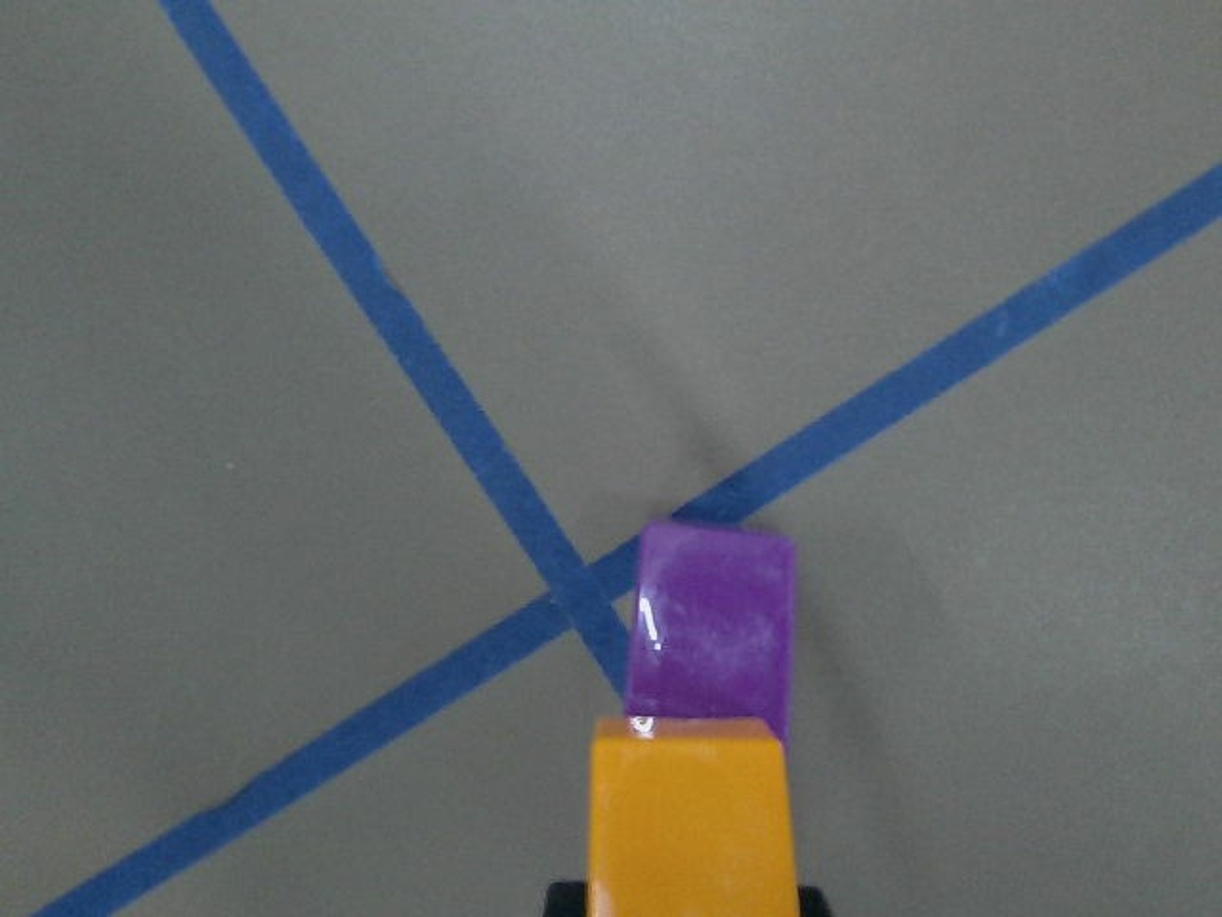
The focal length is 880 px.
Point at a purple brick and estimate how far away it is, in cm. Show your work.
Location: (711, 654)
Edge pixels: (637, 621), (790, 637)
Size in pixels = sqrt((790 - 637)**2 + (637 - 621)**2) = 154 px
Physical size ~ 3.0 cm
Depth = focal length * physical size / size in pixels = 880 * 3.0 / 154 = 17.1 cm
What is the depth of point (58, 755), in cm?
20.9
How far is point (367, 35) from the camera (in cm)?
19.8
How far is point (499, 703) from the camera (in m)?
0.201
